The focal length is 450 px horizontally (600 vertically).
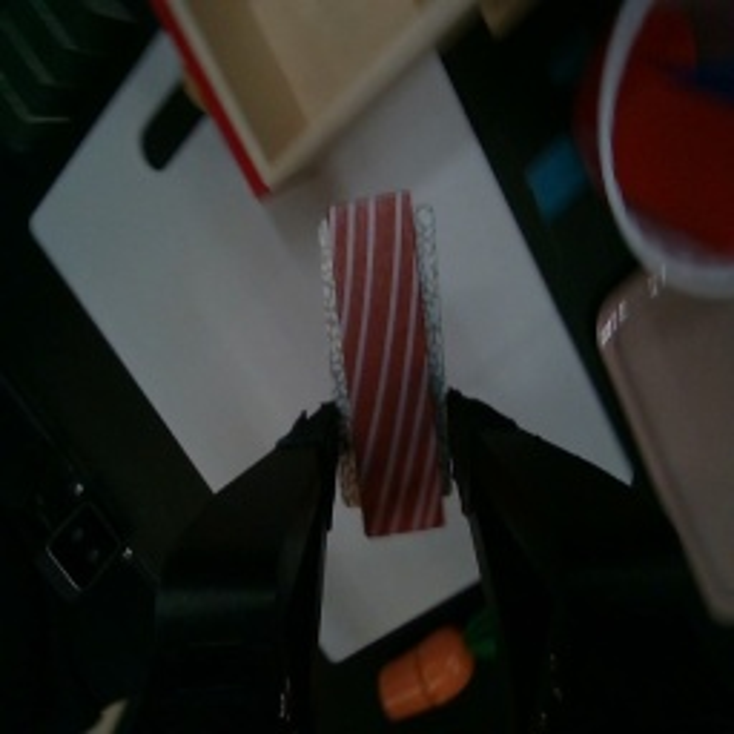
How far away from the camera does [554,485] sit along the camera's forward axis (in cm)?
8.7

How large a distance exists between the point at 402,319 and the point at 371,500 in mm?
41

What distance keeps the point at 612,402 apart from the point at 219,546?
295 millimetres

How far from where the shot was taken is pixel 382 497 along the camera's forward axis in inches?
5.31

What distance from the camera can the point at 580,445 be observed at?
1.019 ft

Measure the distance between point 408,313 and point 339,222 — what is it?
0.027 meters

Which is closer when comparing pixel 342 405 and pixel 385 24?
pixel 342 405

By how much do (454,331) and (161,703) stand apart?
26.4 cm

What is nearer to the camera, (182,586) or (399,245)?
(182,586)

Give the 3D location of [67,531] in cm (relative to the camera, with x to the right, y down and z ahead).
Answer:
(-25.6, 10.5, 38.1)

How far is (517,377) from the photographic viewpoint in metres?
0.308

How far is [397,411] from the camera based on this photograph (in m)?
0.132

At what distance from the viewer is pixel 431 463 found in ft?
0.436

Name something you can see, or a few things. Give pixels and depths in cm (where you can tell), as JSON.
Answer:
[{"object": "white cutting board", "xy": [216, 316]}, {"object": "salmon sushi", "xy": [382, 302], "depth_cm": 12.9}]

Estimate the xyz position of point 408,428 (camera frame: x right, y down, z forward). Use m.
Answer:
(0.012, 0.013, 0.132)

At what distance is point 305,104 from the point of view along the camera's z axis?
0.285m

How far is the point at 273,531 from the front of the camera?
0.080 m

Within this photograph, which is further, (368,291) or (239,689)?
(368,291)
